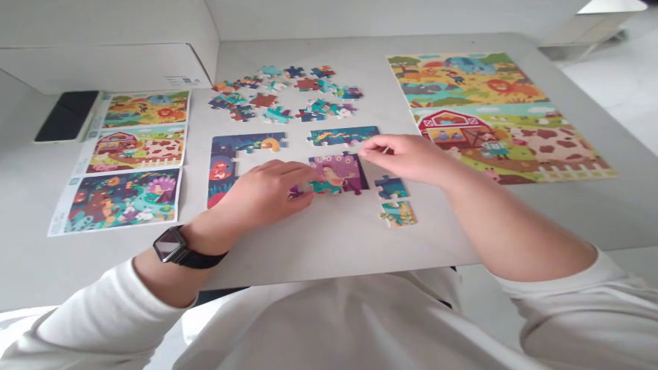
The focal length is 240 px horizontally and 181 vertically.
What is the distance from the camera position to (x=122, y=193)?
0.358m

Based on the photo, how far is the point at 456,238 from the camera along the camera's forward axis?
0.367 meters

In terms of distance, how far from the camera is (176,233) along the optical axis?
26.5 cm

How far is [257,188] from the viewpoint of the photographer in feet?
0.941

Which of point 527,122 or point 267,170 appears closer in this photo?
point 267,170

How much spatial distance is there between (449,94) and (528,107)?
0.169 meters

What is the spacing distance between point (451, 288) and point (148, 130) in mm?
722

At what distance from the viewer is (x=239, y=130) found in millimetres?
426

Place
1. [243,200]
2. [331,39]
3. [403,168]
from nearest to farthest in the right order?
[243,200]
[403,168]
[331,39]

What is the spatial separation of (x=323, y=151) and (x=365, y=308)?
311mm

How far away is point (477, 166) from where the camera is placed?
43.7cm

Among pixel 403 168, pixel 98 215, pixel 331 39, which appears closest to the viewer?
pixel 403 168

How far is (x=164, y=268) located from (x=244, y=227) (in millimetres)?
95

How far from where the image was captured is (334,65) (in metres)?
0.523

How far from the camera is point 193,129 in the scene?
1.372 feet

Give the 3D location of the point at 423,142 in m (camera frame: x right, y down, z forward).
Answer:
(0.124, -0.076, 0.315)

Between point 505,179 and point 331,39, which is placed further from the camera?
point 331,39

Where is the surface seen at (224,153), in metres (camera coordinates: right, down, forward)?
(-0.189, -0.074, 0.404)

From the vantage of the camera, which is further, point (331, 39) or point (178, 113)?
point (331, 39)

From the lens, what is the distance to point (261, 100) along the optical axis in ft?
1.505

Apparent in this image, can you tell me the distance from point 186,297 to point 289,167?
227 mm

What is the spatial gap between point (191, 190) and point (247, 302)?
258 millimetres

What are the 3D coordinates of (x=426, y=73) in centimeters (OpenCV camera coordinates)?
(22.9, -34.6, 53.6)
